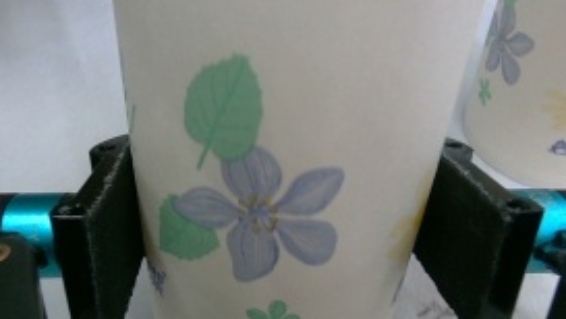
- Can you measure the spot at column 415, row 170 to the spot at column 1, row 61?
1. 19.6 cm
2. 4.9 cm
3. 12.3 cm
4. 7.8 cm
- 1
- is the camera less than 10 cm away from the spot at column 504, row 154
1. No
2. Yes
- 1
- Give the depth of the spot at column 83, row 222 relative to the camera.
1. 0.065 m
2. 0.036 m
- 1
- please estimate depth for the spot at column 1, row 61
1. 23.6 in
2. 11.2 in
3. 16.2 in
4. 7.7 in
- 4
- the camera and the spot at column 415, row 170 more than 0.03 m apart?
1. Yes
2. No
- 1
